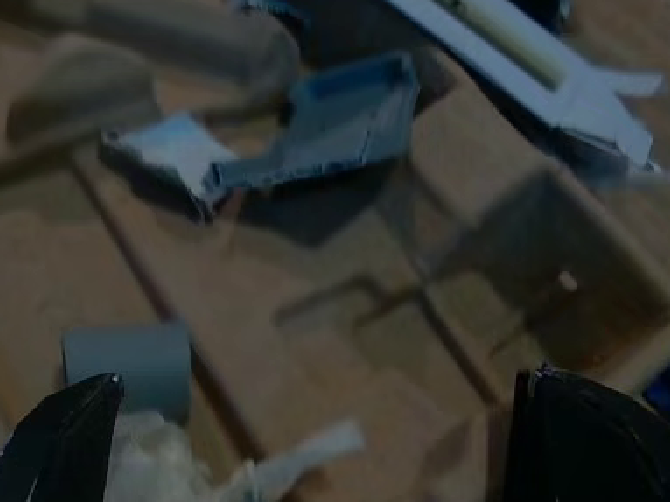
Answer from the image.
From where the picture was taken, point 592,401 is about 9.4 cm away.
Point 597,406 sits 9.2 cm from the camera.
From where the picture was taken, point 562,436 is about 9.8 cm away.
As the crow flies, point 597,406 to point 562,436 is 0.9 cm.
